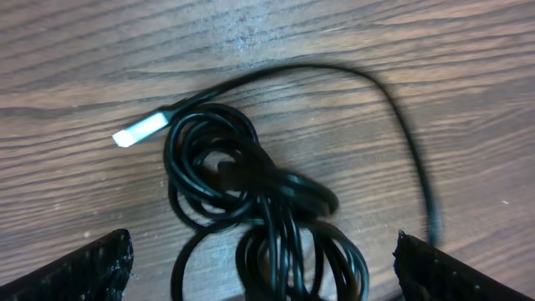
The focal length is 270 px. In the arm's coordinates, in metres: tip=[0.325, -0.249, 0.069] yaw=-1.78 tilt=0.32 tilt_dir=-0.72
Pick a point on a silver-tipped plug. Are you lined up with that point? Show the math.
Silver-tipped plug: at (127, 137)
Going straight down, the gripper lands at: (250, 193)
Gap right in the image ~ -0.067 m
Gap up in the image ~ 0.029 m
Image right, in the arm's axes = (cos(yaw), sin(yaw)) = (cos(-1.78), sin(-1.78)) = (-0.208, -0.978)
Image up, in the arm's axes = (-sin(yaw), cos(yaw)) = (0.978, -0.208)
Move = gap right * image right + gap up * image up = -0.067 * (-0.208, -0.978) + 0.029 * (0.978, -0.208) = (0.042, 0.059) m
Goal = tip + move = (0.325, -0.249) + (0.042, 0.059) = (0.367, -0.190) m
Length of the move = sqrt(0.042**2 + 0.059**2) = 0.072 m
Lined up (within 0.02 m)? 0.072 >= 0.02, so no
